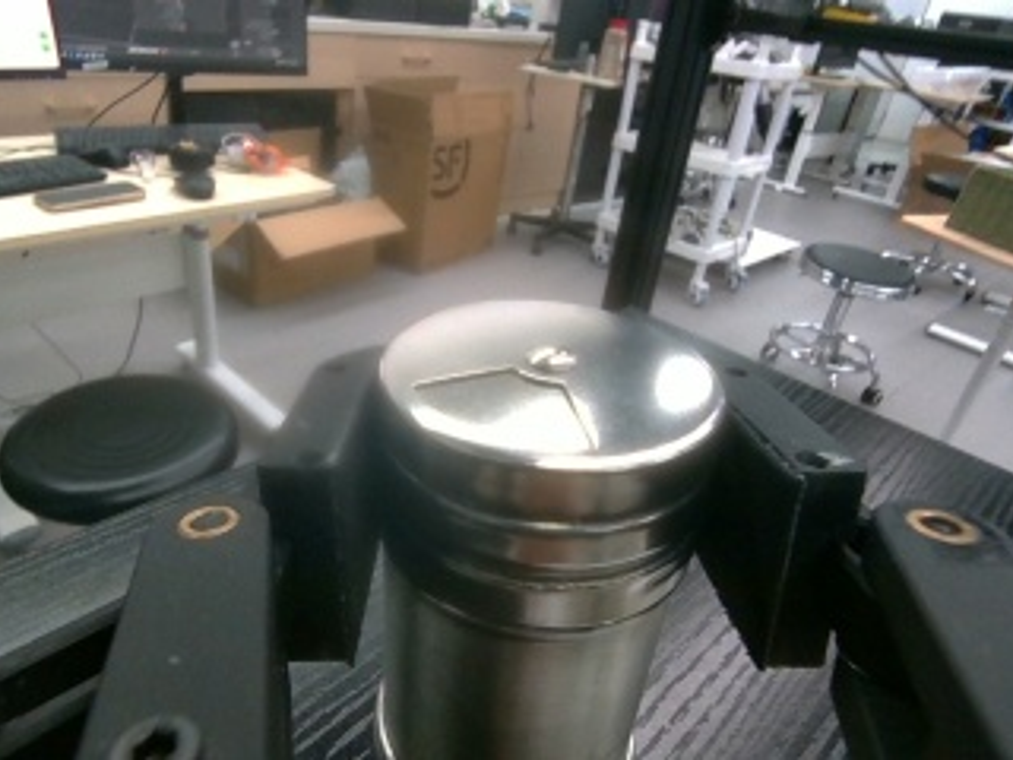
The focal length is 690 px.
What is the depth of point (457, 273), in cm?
271.4
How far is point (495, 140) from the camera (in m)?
2.70
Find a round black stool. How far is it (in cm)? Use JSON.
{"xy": [131, 435], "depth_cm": 95.2}
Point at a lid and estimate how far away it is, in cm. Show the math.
Pixel: (530, 384)
Endpoints: (384, 386), (717, 386)
Size in pixels = 717 - 384 = 333 px
True size ≈ 3.8 cm
Depth = focal length * true size / size in pixels = 690 * 3.8 / 333 = 7.9 cm
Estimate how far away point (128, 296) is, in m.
1.62
